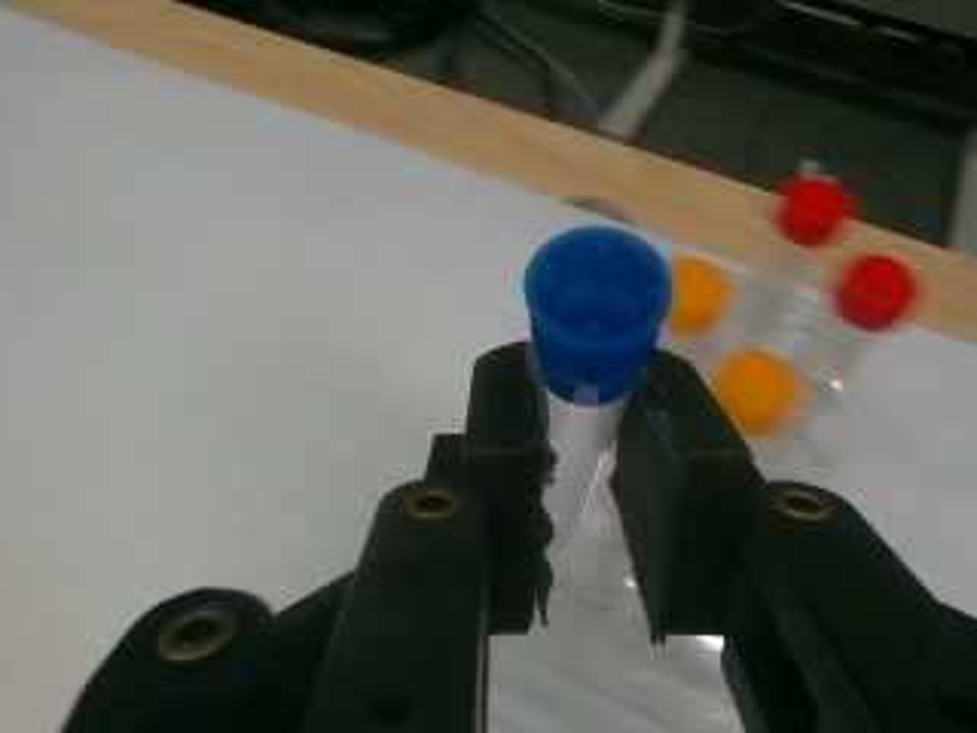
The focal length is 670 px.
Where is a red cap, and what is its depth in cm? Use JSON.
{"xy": [877, 285], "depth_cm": 17.8}
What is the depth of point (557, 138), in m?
0.45
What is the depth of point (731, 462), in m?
0.07
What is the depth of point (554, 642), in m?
0.23
